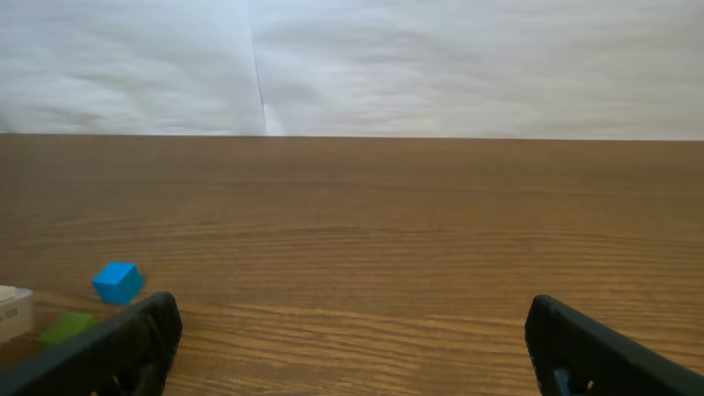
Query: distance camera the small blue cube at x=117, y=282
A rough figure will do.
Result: 0.32 m
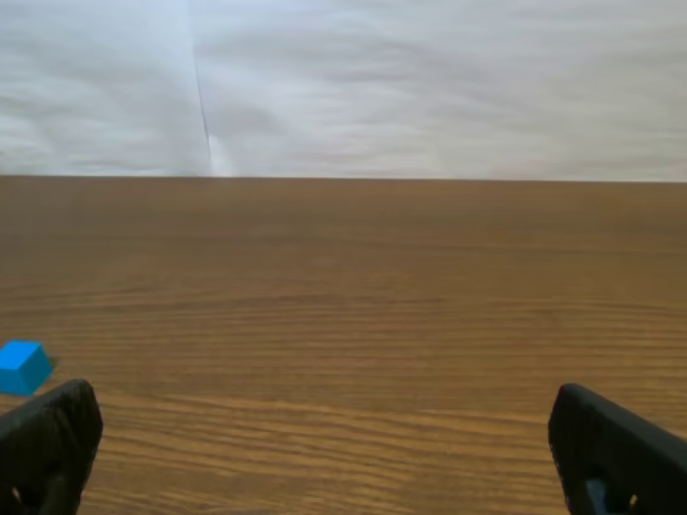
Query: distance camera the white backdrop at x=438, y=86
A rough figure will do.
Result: 0.56 m
